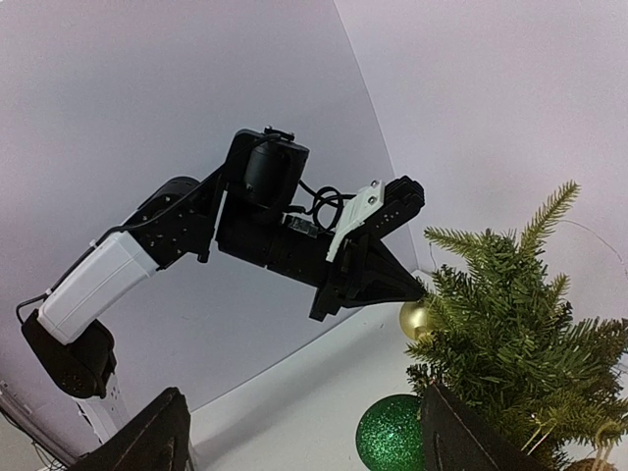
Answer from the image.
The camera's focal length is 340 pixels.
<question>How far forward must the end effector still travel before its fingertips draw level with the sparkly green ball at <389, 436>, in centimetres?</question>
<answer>7.2 centimetres.</answer>
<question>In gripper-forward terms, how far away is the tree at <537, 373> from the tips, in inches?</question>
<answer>2.8 inches.</answer>
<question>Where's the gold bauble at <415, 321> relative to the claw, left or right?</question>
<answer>Right.</answer>
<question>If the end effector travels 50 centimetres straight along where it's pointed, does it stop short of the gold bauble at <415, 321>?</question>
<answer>No.</answer>
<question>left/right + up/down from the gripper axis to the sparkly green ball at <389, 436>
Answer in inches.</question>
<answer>Right 2.6 inches, down 5.9 inches.</answer>
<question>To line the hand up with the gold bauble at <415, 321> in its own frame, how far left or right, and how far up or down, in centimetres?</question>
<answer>Right 12.0 centimetres, down 14.7 centimetres.</answer>
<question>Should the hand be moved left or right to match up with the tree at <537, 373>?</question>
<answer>Right.</answer>
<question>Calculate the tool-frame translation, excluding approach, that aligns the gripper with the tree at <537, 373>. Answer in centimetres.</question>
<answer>Right 17.6 centimetres, down 9.4 centimetres.</answer>
